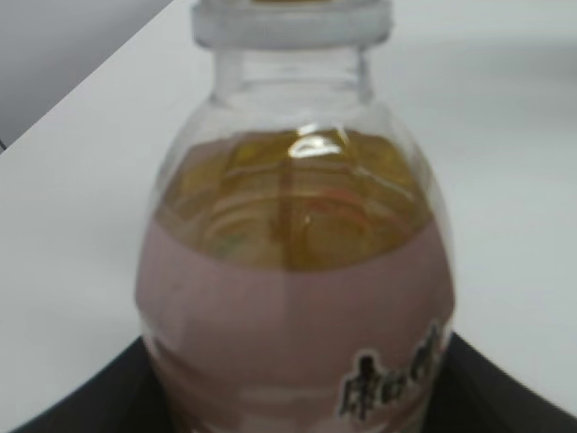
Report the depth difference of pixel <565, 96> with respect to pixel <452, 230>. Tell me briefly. By about 0.053 metres.
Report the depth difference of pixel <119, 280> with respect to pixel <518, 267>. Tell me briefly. By about 0.049 metres.
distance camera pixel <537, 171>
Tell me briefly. The depth is 0.284 metres.
